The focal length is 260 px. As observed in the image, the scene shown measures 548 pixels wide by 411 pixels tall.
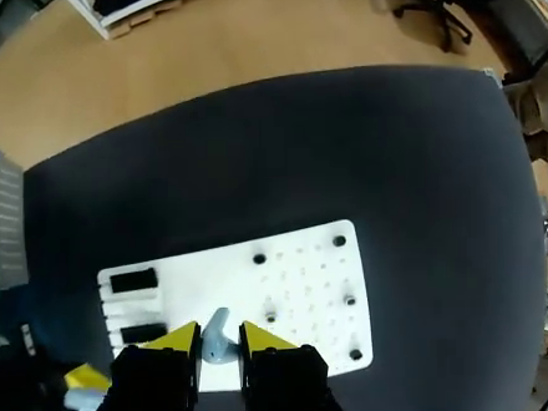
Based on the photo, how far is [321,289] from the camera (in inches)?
9.83

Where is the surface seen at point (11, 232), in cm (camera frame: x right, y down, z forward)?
(-39.9, 3.0, 25.4)

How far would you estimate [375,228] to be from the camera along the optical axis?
264mm

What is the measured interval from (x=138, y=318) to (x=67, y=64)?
6.722ft

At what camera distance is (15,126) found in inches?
47.76

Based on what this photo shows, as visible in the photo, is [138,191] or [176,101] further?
[176,101]

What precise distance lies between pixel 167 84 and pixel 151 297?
4.047ft

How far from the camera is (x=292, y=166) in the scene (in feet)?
0.92

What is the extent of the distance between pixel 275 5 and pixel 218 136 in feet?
4.85

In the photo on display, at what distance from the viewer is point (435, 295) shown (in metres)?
0.25

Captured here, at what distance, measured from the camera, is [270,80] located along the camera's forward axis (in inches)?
11.90

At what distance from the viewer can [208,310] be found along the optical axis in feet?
0.82

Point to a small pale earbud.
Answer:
[217, 329]

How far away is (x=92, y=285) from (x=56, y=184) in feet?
0.55

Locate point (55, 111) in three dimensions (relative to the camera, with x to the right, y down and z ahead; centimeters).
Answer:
(-137.3, -67.1, 120.0)

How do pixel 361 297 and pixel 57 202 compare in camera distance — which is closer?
pixel 361 297

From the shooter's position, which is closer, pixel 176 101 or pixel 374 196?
pixel 374 196

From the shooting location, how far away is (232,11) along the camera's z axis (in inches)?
49.34
